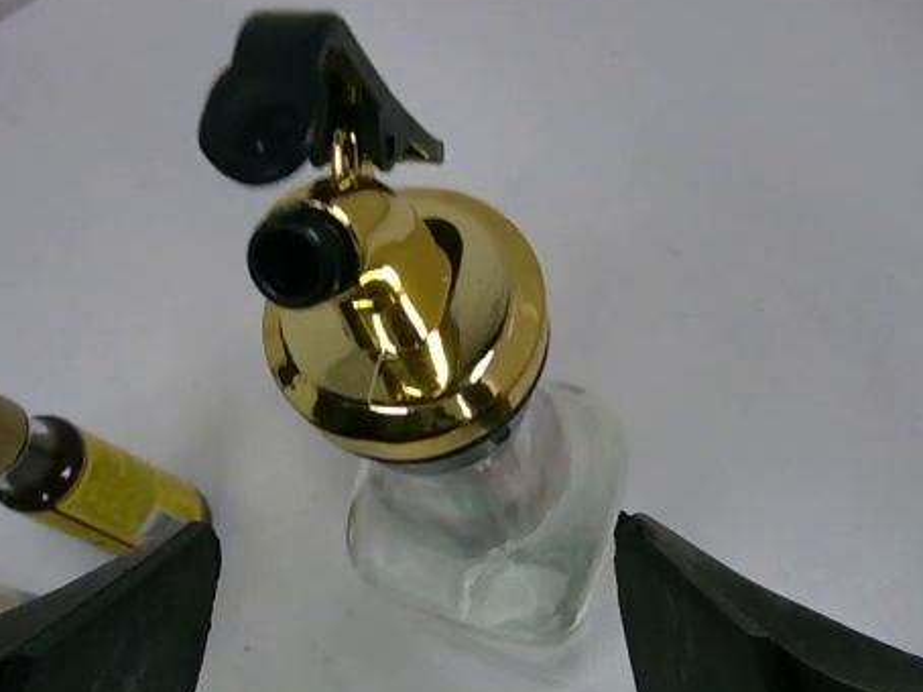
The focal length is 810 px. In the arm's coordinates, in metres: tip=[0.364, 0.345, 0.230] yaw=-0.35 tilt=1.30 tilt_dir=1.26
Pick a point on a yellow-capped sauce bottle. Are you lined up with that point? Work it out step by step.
Yellow-capped sauce bottle: at (53, 471)
Going straight down, the gripper lands at: (414, 535)
Offset right in the image ≈ -0.144 m
Offset up in the image ≈ 0.058 m
Image right, in the arm's axes = (cos(yaw), sin(yaw)) = (cos(-0.35), sin(-0.35)) = (0.939, -0.343)
Image up, in the arm's axes = (-sin(yaw), cos(yaw)) = (0.343, 0.939)
Move = offset right * image right + offset up * image up = -0.144 * (0.939, -0.343) + 0.058 * (0.343, 0.939) = (-0.115, 0.104) m
Goal = tip + move = (0.364, 0.345) + (-0.115, 0.104) = (0.249, 0.449) m
Distance to move = sqrt((-0.115)^2 + 0.104^2) = 0.155 m
Lined up (within 0.02 m)? 0.155 >= 0.02, so no
